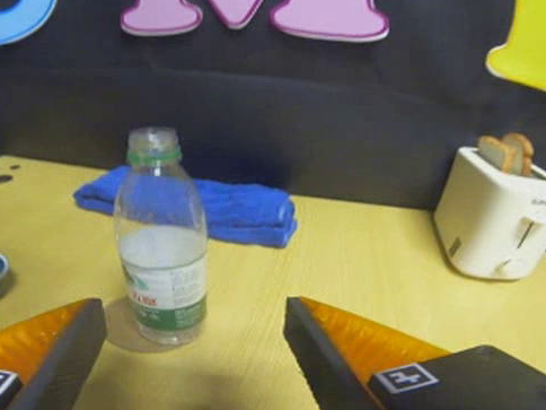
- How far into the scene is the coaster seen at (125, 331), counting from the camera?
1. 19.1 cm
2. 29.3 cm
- 2.
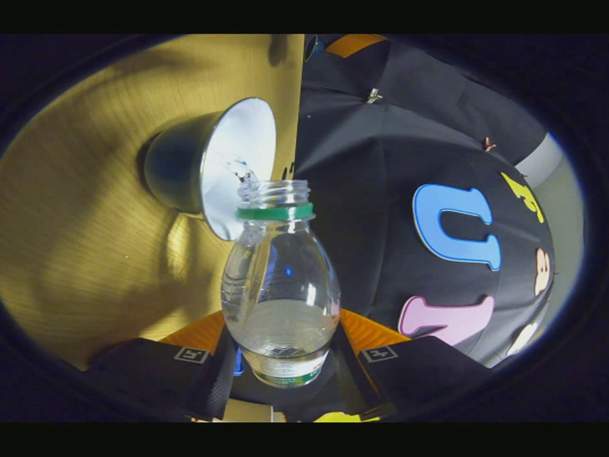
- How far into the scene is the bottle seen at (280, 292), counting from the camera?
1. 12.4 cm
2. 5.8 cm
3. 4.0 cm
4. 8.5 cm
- 4.
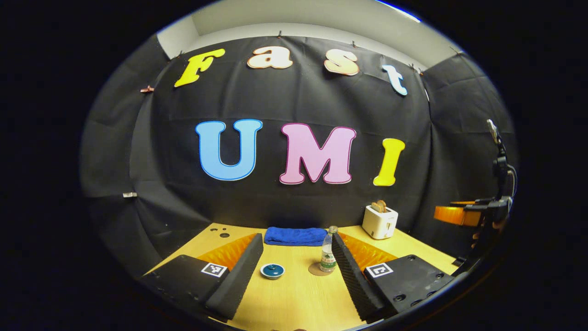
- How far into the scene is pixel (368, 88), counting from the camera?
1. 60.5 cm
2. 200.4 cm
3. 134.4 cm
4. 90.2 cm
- 1.
